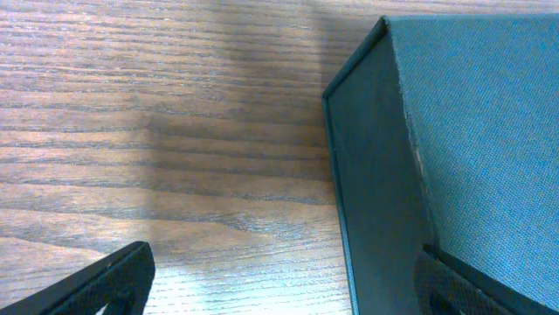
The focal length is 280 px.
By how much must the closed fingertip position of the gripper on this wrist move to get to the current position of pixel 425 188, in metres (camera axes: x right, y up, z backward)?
(0.050, 0.023, -0.001)

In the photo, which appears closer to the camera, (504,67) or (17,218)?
(504,67)

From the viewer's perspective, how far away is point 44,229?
14.4 centimetres

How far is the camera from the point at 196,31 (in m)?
0.175

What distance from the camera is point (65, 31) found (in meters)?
0.161

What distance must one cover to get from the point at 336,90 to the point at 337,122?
0.060 feet

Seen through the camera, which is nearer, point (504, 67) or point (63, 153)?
point (504, 67)

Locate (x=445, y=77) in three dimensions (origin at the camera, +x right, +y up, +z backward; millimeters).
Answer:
(62, 30, -106)

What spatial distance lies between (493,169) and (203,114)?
142mm

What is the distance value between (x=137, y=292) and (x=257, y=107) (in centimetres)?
11.6

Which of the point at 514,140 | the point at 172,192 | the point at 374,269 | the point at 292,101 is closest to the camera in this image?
the point at 514,140

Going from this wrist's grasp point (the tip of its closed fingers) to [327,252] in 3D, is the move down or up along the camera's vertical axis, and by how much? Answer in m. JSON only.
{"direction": "down", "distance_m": 0.022}

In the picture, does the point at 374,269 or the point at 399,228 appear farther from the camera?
the point at 374,269

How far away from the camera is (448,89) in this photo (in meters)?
0.105

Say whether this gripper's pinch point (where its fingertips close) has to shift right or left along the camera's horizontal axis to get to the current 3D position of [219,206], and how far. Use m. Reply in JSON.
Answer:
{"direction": "left", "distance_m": 0.034}

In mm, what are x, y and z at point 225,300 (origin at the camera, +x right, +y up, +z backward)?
(-31, -78, -154)

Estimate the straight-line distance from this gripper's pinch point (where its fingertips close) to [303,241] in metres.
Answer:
0.074

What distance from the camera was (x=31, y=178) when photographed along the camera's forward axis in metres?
0.147

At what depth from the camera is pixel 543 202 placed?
0.100 meters

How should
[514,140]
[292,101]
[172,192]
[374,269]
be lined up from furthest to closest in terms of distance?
[292,101], [172,192], [374,269], [514,140]

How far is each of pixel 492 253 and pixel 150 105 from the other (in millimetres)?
173

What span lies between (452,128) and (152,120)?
0.149 meters

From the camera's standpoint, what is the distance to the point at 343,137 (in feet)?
0.525

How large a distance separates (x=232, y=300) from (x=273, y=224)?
47 millimetres

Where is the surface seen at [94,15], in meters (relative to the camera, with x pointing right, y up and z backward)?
(-0.111, 0.084, -0.165)

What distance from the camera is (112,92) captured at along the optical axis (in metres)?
0.161

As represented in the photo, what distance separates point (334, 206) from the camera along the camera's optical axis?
0.173m
